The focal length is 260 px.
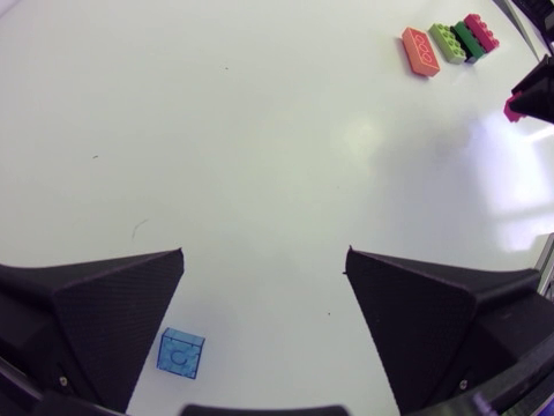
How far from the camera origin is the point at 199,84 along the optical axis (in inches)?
8.31

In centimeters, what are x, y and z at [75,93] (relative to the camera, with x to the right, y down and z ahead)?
(-20.7, -11.5, 19.1)

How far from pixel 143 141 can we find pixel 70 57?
17.0 cm

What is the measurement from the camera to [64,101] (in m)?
0.188

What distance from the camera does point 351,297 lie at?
204 mm

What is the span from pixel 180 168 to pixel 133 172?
1.65 inches

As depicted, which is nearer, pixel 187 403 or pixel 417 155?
pixel 187 403

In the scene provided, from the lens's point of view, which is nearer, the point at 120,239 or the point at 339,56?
the point at 120,239

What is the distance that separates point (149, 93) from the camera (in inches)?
8.00

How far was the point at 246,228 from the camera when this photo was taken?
0.200 metres

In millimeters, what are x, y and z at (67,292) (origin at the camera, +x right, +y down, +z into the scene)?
(-45, 20, 42)

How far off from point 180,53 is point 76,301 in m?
0.247

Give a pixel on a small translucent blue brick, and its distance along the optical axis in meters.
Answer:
(180, 354), 0.161 meters

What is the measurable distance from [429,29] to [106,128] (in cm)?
43.8

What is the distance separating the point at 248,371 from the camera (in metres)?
0.184

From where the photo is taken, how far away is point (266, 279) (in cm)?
19.7

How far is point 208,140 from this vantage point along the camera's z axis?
0.205 meters

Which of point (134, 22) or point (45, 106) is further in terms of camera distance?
point (134, 22)
